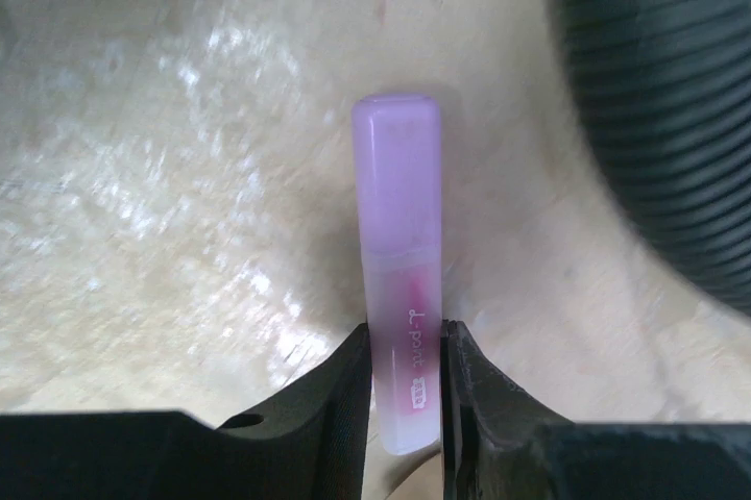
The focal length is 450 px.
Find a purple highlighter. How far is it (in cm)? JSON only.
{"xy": [395, 119], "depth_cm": 10.8}
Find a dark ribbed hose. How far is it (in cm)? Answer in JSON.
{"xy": [727, 207], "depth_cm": 11.3}
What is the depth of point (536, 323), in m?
0.16
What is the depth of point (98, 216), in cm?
12.1
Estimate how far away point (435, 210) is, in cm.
12.0
